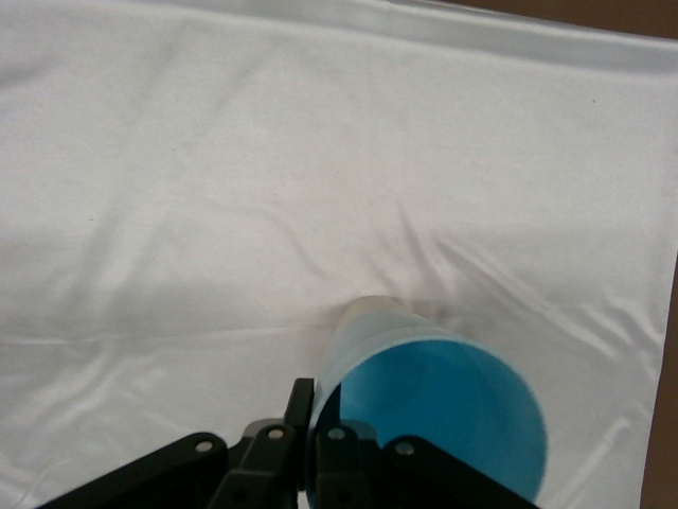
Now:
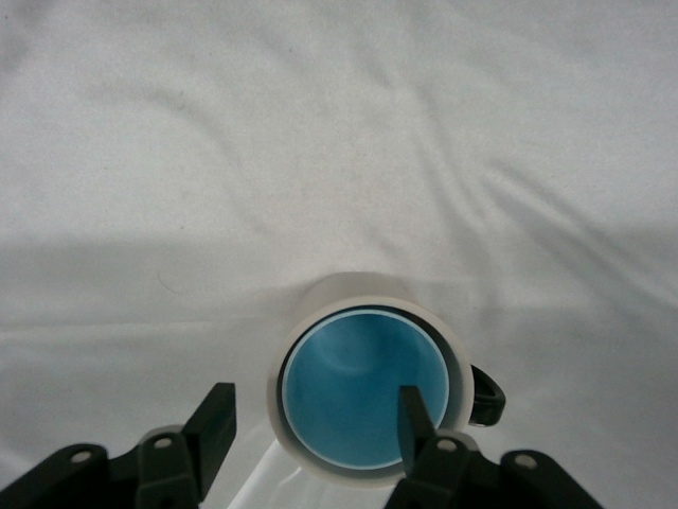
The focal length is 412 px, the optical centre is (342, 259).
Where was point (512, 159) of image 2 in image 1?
[455, 232]
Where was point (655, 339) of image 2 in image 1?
[529, 330]
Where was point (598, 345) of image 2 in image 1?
[500, 334]
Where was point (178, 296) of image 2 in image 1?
[266, 312]
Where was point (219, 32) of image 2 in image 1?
[298, 161]
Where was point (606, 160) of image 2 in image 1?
[503, 233]
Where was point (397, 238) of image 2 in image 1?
[393, 276]
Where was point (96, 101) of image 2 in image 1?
[224, 198]
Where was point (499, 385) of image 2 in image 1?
hidden
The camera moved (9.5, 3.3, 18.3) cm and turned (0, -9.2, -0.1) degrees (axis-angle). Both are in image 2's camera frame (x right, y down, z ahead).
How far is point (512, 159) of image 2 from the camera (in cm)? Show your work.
Match in image 1: (455, 232)
Lens distortion: small
With the camera's turn undone = (455, 232) rotated by (0, 9.2, 0.1) degrees = (530, 231)
Parallax in y = 231 − 159 = 72 px
Pixels from centre = 231 − 259 = -28 px
Depth = (focal length × move down − pixels from centre × move ahead) / parallax = (412 × 3.3 − (-28) × 18.3) / 72 = (1359.6 − (-512.4)) / 72 = 1872 / 72 = 26.0 cm
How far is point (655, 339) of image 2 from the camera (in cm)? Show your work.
Match in image 1: (529, 330)
Lens distortion: small
With the camera's turn undone = (529, 330) rotated by (0, 9.2, 0.1) degrees = (616, 337)
Parallax in x = 616 − 655 = -39 px
Pixels from centre = 616 − 342 = 274 px
Depth = (focal length × move right − pixels from centre × move ahead) / parallax = (412 × 9.5 − 274 × 18.3) / (-39) = (3914 − 5014.2) / (-39) = -1100.2 / (-39) = 28.2 cm
